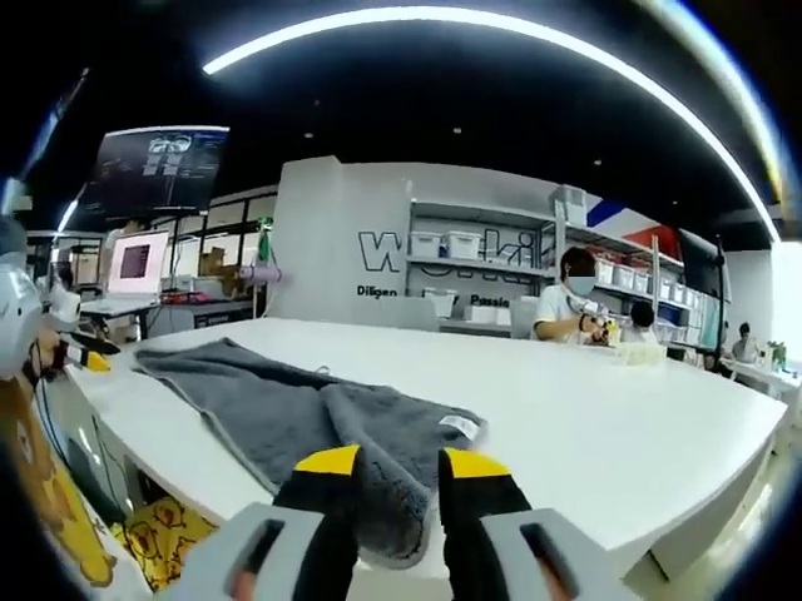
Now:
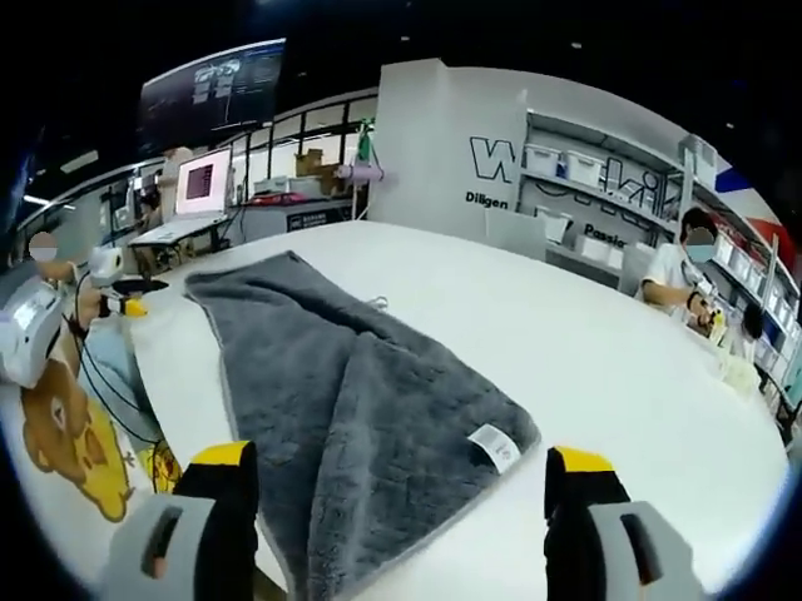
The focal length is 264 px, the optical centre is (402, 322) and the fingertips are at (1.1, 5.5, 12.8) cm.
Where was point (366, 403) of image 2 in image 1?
[357, 422]
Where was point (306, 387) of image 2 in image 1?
[297, 423]
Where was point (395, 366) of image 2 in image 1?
[363, 400]
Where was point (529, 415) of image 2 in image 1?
[470, 411]
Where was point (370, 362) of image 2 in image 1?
[344, 400]
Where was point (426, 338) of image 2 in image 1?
[375, 384]
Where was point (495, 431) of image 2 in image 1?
[454, 417]
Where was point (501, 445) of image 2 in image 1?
[462, 422]
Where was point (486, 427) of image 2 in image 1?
[447, 416]
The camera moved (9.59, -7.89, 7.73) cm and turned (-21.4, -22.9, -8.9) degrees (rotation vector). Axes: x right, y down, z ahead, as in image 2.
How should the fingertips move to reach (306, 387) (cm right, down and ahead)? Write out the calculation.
Match in image 1: (297, 423)
Lens distortion: too large to triangulate
Depth by eye ≈ 27.2 cm
Right of the camera ≈ -10.7 cm
Down from the camera ≈ 7.2 cm
Offset = (right, down, depth) − fingertips = (-10.7, 7.2, 27.2) − (1.1, 5.5, 12.8) = (-11.8, 1.7, 14.4) cm
Between the fingers? no
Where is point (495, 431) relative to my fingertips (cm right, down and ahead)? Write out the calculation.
Match in image 1: (454, 417)
Lens distortion: small
Corrected for the turn = (454, 417) rotated by (21.4, 22.9, 8.9) degrees = (562, 337)
Shift in y = 337 − 431 = -94 px
Pixels from centre = 337 − 322 = 15 px
Depth = (focal length × move down − pixels from centre × move ahead) ÷ shift = (264 × (-7.89) − 15 × 7.73) ÷ (-94) = (-2082.96 − 115.95) ÷ (-94) = -2198.91 ÷ (-94) = 23.4 cm
Right of the camera ≈ 9.2 cm
Down from the camera ≈ 10.8 cm
Offset = (right, down, depth) − fingertips = (9.2, 10.8, 23.4) − (1.1, 5.5, 12.8) = (8.1, 5.3, 10.6) cm
Between the fingers? no
